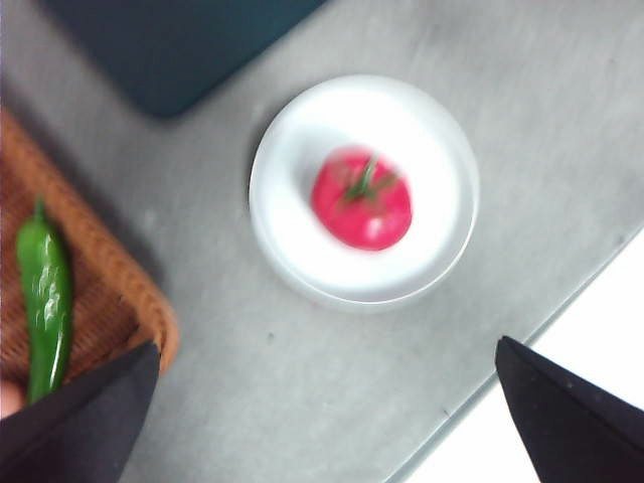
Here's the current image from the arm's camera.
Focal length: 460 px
Which side of the tomato seen at (360, 201), left or right as the camera sees it, would you poke so that it slides farther from the green pepper seen at (45, 272)?
Left.
After a top-bottom mirror of this image, would the green pepper seen at (45, 272) sit in the right or left half?
Left.
